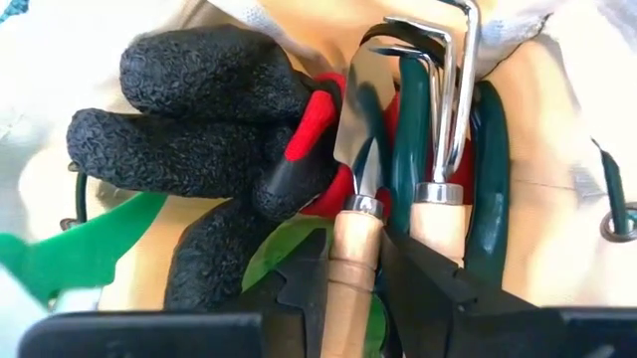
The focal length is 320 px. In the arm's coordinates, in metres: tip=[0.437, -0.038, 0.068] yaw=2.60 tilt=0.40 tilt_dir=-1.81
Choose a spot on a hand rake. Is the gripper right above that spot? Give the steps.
Hand rake: pixel (445, 119)
Going straight down, the gripper lands at: (350, 238)
Offset right in the image ≈ 0.030 m
Offset up in the image ≈ 0.038 m
Image right, in the arm's axes = (cos(yaw), sin(yaw)) = (cos(2.60), sin(2.60)) = (-0.857, 0.516)
Image up, in the arm's axes = (-sin(yaw), cos(yaw)) = (-0.516, -0.857)
Move = offset right × image right + offset up × image up = 0.030 × (-0.857, 0.516) + 0.038 × (-0.516, -0.857) = (-0.045, -0.017) m
Goal = tip + move = (0.437, -0.038) + (-0.045, -0.017) = (0.392, -0.055) m
Distance to move = √((-0.045)² + (-0.017)²) = 0.048 m
Lined up (within 0.02 m)? 0.048 ≥ 0.02, so no
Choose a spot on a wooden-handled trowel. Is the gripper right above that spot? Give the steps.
Wooden-handled trowel: pixel (358, 110)
Going straight down, the gripper lands at: (350, 238)
Offset right in the image ≈ 0.003 m
Offset up in the image ≈ 0.042 m
Image right, in the arm's axes = (cos(yaw), sin(yaw)) = (cos(2.60), sin(2.60)) = (-0.857, 0.516)
Image up, in the arm's axes = (-sin(yaw), cos(yaw)) = (-0.516, -0.857)
Move = offset right × image right + offset up × image up = 0.003 × (-0.857, 0.516) + 0.042 × (-0.516, -0.857) = (-0.024, -0.034) m
Goal = tip + move = (0.437, -0.038) + (-0.024, -0.034) = (0.413, -0.072) m
Distance to move = √((-0.024)² + (-0.034)²) = 0.042 m
Lined up (within 0.02 m)? 0.042 ≥ 0.02, so no
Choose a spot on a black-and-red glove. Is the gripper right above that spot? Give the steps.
Black-and-red glove: pixel (200, 130)
Going straight down, the gripper lands at: (350, 238)
Offset right in the image ≈ -0.044 m
Offset up in the image ≈ 0.034 m
Image right, in the arm's axes = (cos(yaw), sin(yaw)) = (cos(2.60), sin(2.60)) = (-0.857, 0.516)
Image up, in the arm's axes = (-sin(yaw), cos(yaw)) = (-0.516, -0.857)
Move = offset right × image right + offset up × image up = -0.044 × (-0.857, 0.516) + 0.034 × (-0.516, -0.857) = (0.020, -0.052) m
Goal = tip + move = (0.437, -0.038) + (0.020, -0.052) = (0.457, -0.090) m
Distance to move = √(0.020² + (-0.052)²) = 0.056 m
Lined up (within 0.02 m)? 0.056 ≥ 0.02, so no
